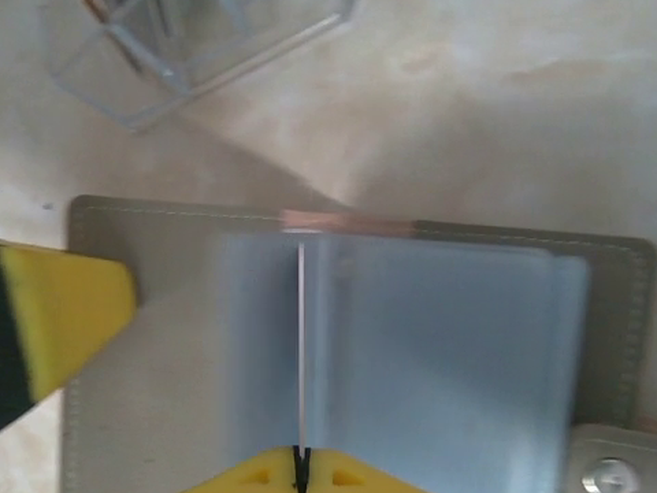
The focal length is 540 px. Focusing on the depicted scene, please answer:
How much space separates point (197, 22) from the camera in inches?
7.32

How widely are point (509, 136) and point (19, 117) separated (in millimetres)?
203

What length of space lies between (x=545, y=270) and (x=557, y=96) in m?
0.045

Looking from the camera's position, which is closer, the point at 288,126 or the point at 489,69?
the point at 489,69

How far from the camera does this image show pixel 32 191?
0.751 ft

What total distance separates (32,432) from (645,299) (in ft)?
0.812

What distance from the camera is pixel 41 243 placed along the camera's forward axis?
0.228m

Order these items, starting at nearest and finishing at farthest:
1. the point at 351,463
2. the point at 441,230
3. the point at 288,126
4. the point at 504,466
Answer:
the point at 351,463 < the point at 504,466 < the point at 441,230 < the point at 288,126

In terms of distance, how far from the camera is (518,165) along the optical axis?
144 mm

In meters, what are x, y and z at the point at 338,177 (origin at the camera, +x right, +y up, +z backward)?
(0.003, 0.021, -0.166)

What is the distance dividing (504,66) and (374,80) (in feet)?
0.118

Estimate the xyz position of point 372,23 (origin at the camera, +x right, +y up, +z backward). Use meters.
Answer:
(0.013, 0.064, -0.160)

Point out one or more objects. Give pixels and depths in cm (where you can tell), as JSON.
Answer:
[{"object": "sleeves", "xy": [452, 354], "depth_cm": 13.2}, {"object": "white credit card", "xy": [301, 354]}]

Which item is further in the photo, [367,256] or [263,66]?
[263,66]

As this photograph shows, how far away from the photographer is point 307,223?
0.171m

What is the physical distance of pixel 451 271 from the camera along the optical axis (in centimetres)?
13.2

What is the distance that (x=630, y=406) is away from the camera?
0.437 ft

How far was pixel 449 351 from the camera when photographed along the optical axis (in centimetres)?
13.2
